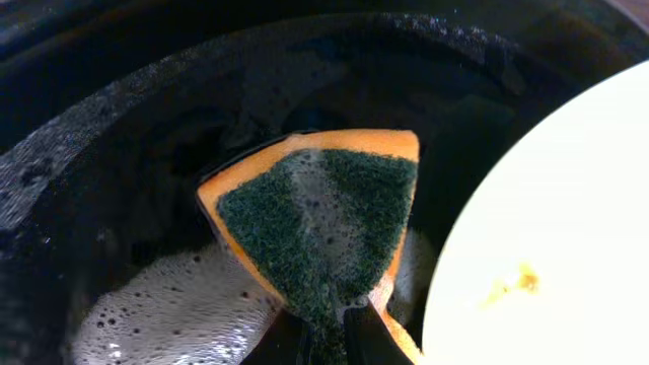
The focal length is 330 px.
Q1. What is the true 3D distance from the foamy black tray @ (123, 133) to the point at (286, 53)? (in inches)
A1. It comes to 1.9 in.

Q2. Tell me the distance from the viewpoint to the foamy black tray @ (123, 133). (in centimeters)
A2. Looks like 8.1 cm.

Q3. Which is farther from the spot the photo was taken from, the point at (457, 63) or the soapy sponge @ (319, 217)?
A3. The point at (457, 63) is further away.

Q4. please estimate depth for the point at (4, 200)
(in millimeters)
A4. It's about 75 mm away.

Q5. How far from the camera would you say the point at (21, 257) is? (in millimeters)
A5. About 77 mm from the camera.

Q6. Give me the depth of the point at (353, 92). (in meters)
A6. Looks like 0.100 m.

